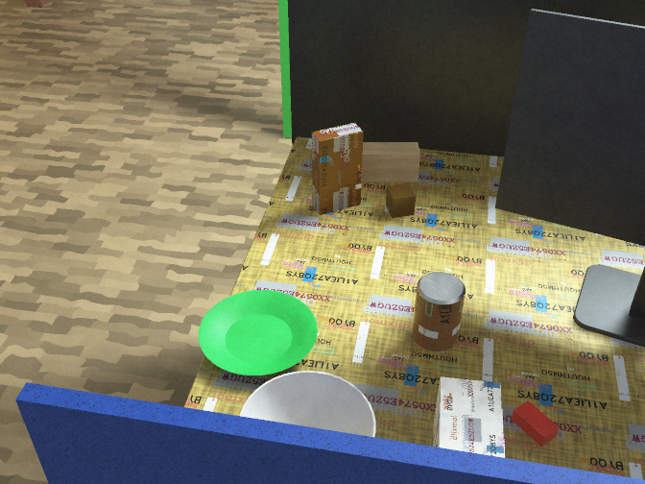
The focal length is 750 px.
the box located at (469, 417) camera depth - 973 mm
the block located at (535, 423)-the plate located at (257, 332) closer to camera - The block
camera-nearest of the point at (190, 345) and the monitor located at (634, 166) - The monitor located at (634, 166)
the box located at (469, 417) to the point at (408, 173) dist - 683 mm
z offset the point at (11, 271) from the point at (446, 70) - 769 mm
the point at (408, 173) distance from viewpoint - 1549 mm
lens-to-point at (248, 394) distance - 1128 mm
the point at (280, 401) z distance from camera - 1074 mm
